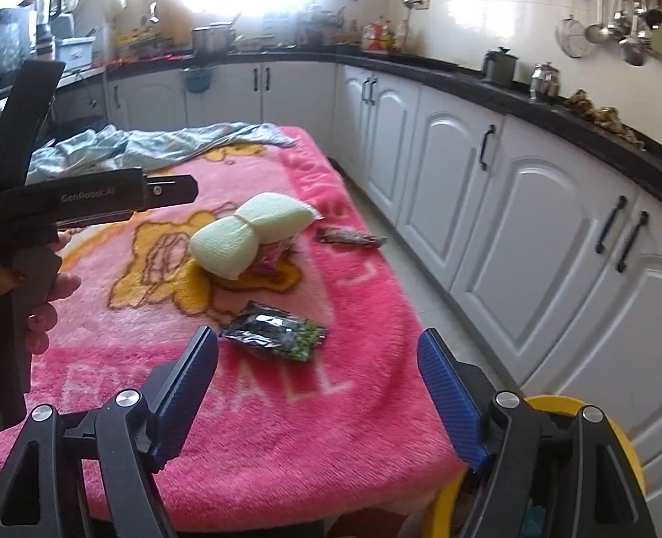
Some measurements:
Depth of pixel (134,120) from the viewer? 136.4 cm
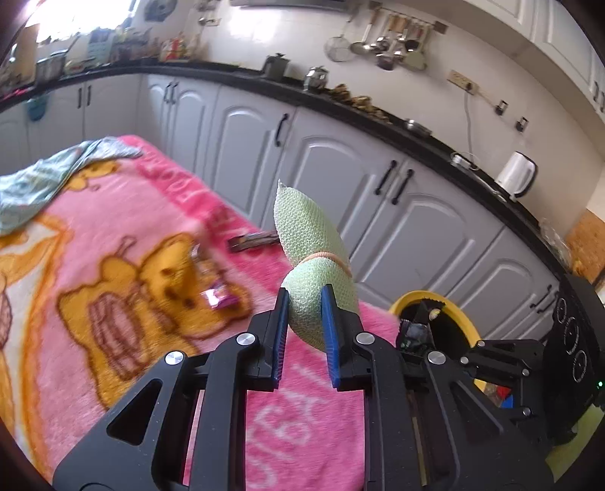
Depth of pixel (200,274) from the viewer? 23.8 cm
